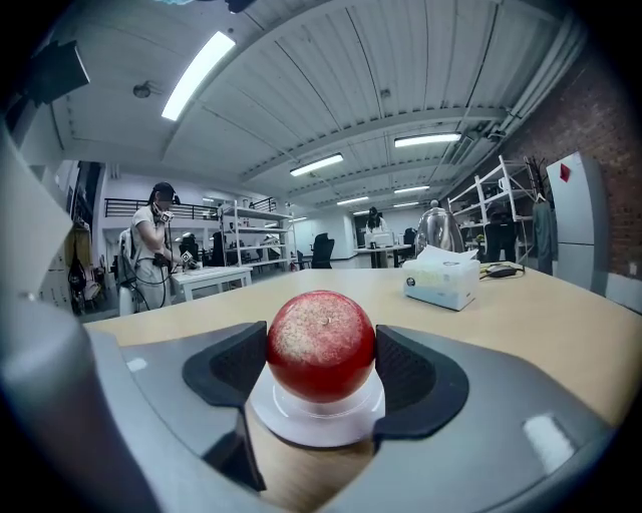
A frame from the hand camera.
Question: What's the z-distance of pixel (344, 124) from the camera?
(A) 9.9ft (B) 6.7ft
Answer: (B) 6.7ft

Question: Farther one, pixel (376, 161) or pixel (217, 157)?
(A) pixel (217, 157) (B) pixel (376, 161)
Answer: (B) pixel (376, 161)

Question: Determine whether pixel (398, 197) is located at a distance greater than 7ft from the camera.
(A) No (B) Yes
Answer: (B) Yes

Question: Estimate the camera's range to pixel (307, 219).
(A) 30.2ft (B) 17.0ft
Answer: (B) 17.0ft

